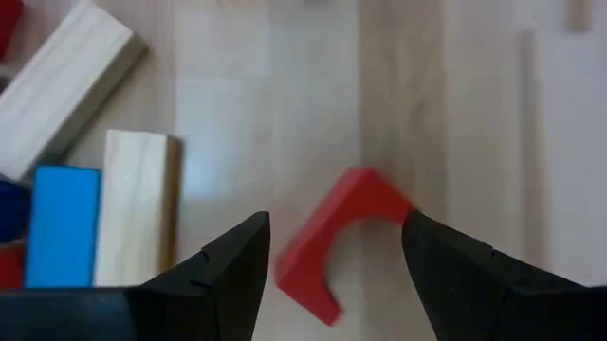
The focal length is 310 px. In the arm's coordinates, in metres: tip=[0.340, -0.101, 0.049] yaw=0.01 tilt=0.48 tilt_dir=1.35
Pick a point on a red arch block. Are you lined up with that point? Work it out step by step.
Red arch block: at (363, 197)
Spot straight below the gripper: (324, 224)
Error right in the picture ≈ 0.017 m
Error up in the picture ≈ 0.012 m
Picture right, in the arm's axes = (cos(yaw), sin(yaw)) = (cos(0.01), sin(0.01)) = (1.000, 0.010)
Picture up, in the arm's axes = (-sin(yaw), cos(yaw)) = (-0.010, 1.000)
Move = error right · picture right + error up · picture up = 0.017 · (1.000, 0.010) + 0.012 · (-0.010, 1.000) = (0.017, 0.012) m
Goal = tip + move = (0.340, -0.101) + (0.017, 0.012) = (0.357, -0.089) m
Length of the move = √(0.017² + 0.012²) = 0.021 m
Lined up (within 0.02 m)? 0.021 ≥ 0.02, so no
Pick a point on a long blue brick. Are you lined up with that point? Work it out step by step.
Long blue brick: at (60, 260)
Spot straight below the gripper: (324, 224)
Error right in the picture ≈ -0.106 m
Error up in the picture ≈ -0.014 m
Picture right, in the arm's axes = (cos(yaw), sin(yaw)) = (cos(0.01), sin(0.01)) = (1.000, 0.010)
Picture up, in the arm's axes = (-sin(yaw), cos(yaw)) = (-0.010, 1.000)
Move = error right · picture right + error up · picture up = -0.106 · (1.000, 0.010) + (-0.014) · (-0.010, 1.000) = (-0.106, -0.015) m
Goal = tip + move = (0.340, -0.101) + (-0.106, -0.015) = (0.234, -0.116) m
Length of the move = √((-0.106)² + (-0.015)²) = 0.107 m
Lined up (within 0.02 m)? 0.107 ≥ 0.02, so no
